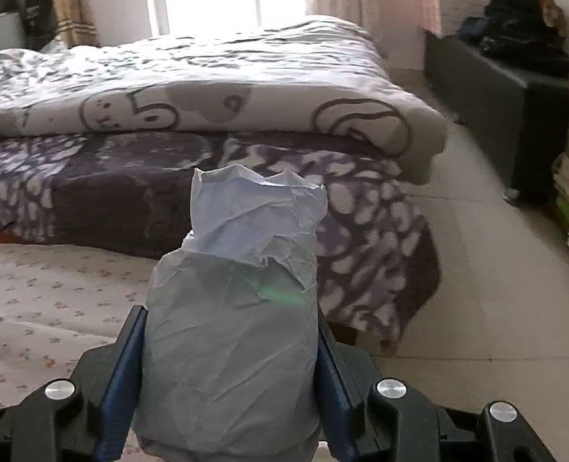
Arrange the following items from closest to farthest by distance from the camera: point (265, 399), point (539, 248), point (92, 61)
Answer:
1. point (265, 399)
2. point (539, 248)
3. point (92, 61)

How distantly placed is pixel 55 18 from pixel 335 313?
252.1 centimetres

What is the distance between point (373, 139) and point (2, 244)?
63.1 centimetres

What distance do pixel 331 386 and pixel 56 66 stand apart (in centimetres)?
180.9

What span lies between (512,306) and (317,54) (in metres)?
0.82

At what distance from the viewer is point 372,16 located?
2.02 metres

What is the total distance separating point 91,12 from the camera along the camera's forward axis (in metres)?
2.25

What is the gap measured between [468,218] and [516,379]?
537 millimetres

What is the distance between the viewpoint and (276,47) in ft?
3.82

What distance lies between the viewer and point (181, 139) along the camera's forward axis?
590 millimetres

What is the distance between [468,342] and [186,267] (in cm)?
73.8

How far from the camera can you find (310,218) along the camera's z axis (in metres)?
0.12

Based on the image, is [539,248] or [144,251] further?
[539,248]

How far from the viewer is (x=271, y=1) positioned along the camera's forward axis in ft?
7.17

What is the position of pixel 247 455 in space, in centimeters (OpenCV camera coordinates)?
(-0.8, 5.7, 8.8)

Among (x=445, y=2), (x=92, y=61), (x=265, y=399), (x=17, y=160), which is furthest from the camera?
(x=445, y=2)

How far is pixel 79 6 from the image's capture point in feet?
6.99

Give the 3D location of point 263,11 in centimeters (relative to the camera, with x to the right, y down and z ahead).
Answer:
(-9.1, -141.0, 223.4)

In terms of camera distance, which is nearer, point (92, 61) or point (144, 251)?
point (144, 251)

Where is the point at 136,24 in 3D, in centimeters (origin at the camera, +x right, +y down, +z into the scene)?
(-99.0, -145.1, 231.1)

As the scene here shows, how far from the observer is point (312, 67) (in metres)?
0.87

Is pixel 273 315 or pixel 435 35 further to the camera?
pixel 435 35

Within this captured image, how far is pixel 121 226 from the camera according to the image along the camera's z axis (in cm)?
52.2
